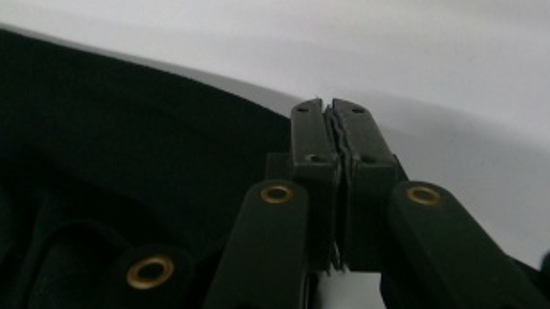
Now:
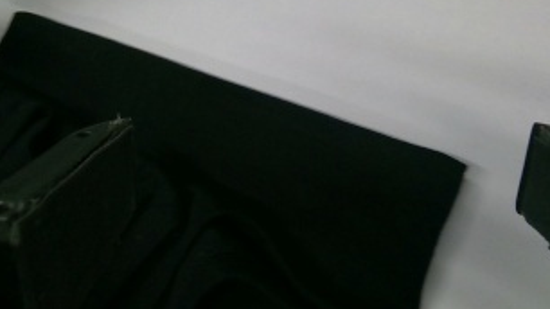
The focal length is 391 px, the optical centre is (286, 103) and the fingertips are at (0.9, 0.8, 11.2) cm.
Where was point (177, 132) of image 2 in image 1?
[30, 125]
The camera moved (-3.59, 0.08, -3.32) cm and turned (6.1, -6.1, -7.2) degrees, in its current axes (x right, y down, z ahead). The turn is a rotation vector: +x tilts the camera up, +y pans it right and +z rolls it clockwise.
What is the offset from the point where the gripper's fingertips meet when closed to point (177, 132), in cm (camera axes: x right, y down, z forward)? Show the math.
In image 1: (30, 125)
Lens distortion: small
With the camera's turn undone = (30, 125) rotated by (-6.1, 6.1, 7.2) degrees = (81, 136)
Parallax in x = 81 - 177 = -96 px
Pixels from centre = 81 - 286 = -205 px
Depth = (focal length * move right - pixels from centre * move ahead) / parallax = (391 * (-3.59) - (-205) * (-3.32)) / (-96) = (-1403.69 - 680.6) / (-96) = -2084.29 / (-96) = 21.7 cm
Right of the camera = (x - centre x) * depth / focal length = (177 - 286) * 21.7 / 391 = -6.0 cm
Down from the camera = (y - centre y) * depth / focal length = (132 - 103) * 21.7 / 391 = 1.6 cm
From the fingertips = (right, down, depth) - fingertips = (-6.0, 1.6, 21.7) - (0.9, 0.8, 11.2) = (-6.9, 0.8, 10.5) cm
Would closing now pinch that exact spot? no
